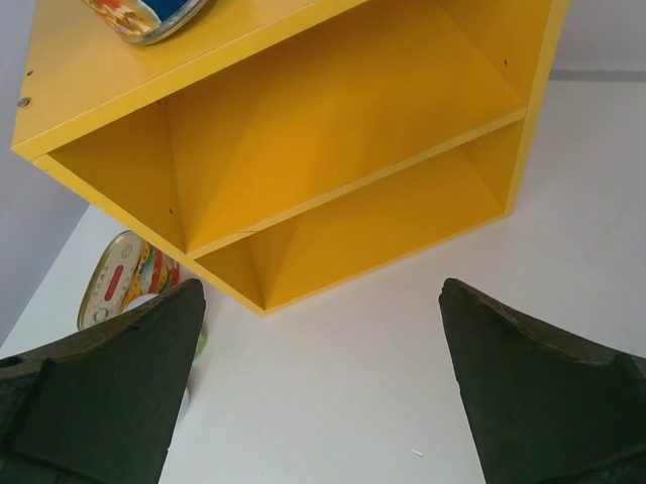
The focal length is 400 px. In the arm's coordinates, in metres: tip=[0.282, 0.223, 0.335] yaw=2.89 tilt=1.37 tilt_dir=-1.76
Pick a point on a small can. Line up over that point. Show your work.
Small can: at (142, 22)
Where the gripper would land: (405, 387)
Offset right in the picture ≈ -0.092 m
Offset up in the picture ≈ 0.149 m
Picture right, in the arm's axes = (cos(yaw), sin(yaw)) = (cos(2.89), sin(2.89)) = (-0.969, 0.249)
Picture up, in the arm's axes = (-sin(yaw), cos(yaw)) = (-0.249, -0.969)
Move = offset right · picture right + offset up · picture up = -0.092 · (-0.969, 0.249) + 0.149 · (-0.249, -0.969) = (0.052, -0.167) m
New position = tip + move = (0.282, 0.223) + (0.052, -0.167) = (0.334, 0.056) m
Length of the move = √(0.052² + (-0.167)²) = 0.175 m
Lined up before the move (within 0.02 m)? 0.175 ≥ 0.02, so no
